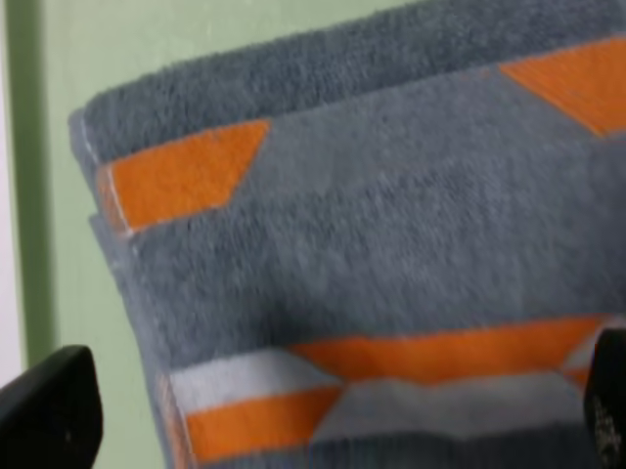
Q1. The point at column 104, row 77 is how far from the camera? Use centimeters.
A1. 21 cm

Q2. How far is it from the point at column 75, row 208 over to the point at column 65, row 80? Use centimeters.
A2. 5 cm

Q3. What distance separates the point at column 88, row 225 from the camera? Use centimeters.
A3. 22 cm

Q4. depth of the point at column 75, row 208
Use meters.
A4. 0.22 m

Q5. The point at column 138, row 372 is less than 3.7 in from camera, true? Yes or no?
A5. no

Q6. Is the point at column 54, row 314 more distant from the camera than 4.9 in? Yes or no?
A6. yes

